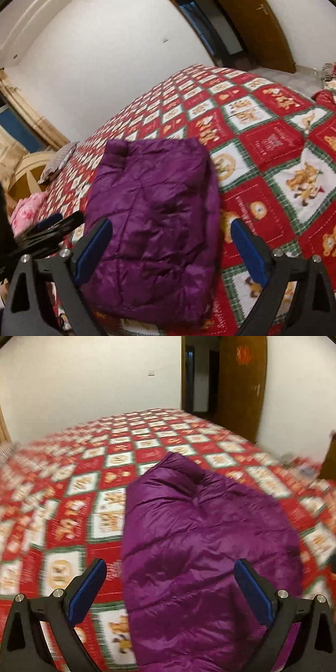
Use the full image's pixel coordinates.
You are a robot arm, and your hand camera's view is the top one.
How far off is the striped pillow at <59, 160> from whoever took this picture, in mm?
About 1294 mm
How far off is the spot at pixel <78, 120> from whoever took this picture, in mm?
About 1981 mm
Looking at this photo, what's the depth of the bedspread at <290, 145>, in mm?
About 170 mm
